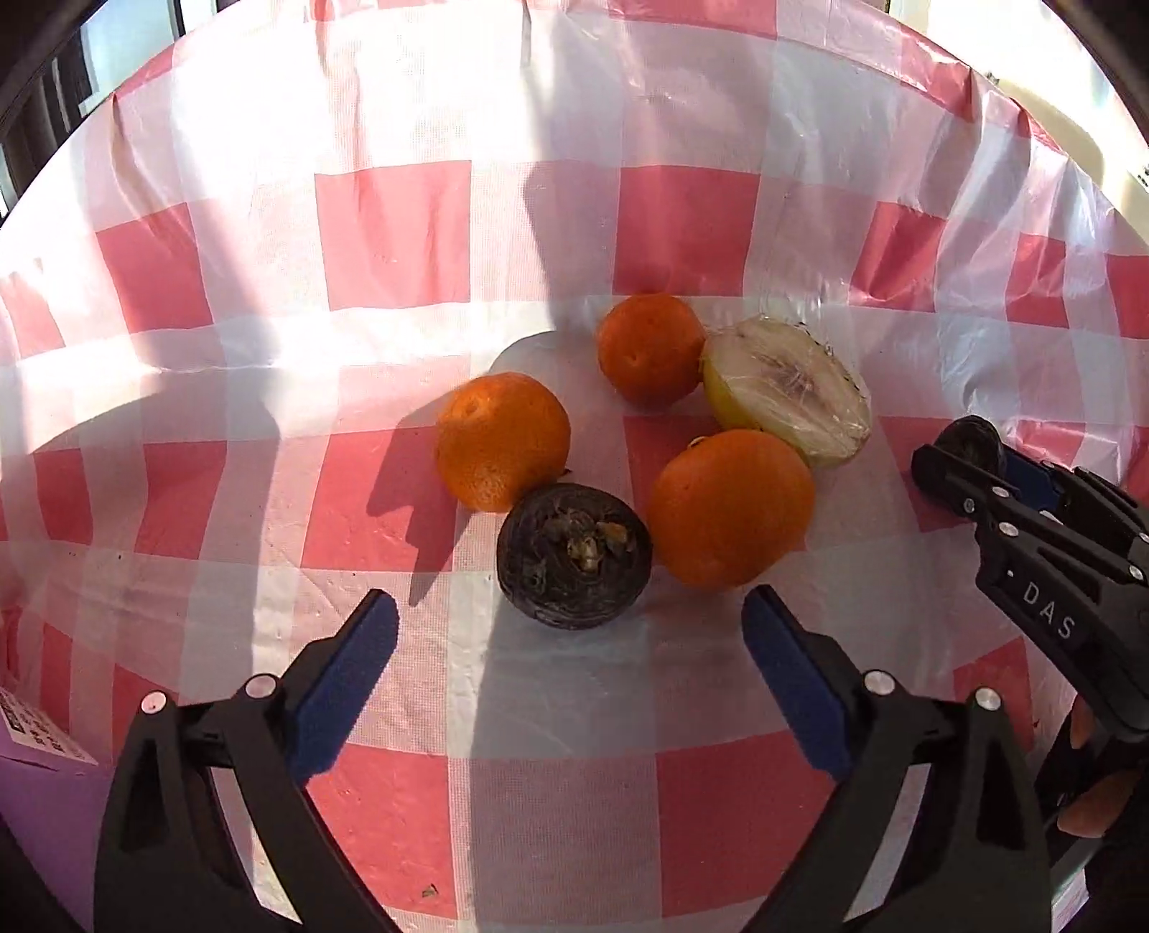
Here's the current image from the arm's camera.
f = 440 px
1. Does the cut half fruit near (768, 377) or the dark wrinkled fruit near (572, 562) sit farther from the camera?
the cut half fruit
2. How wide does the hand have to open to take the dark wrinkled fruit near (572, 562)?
4.0 cm
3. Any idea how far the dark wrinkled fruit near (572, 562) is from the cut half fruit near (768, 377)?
8.3 cm
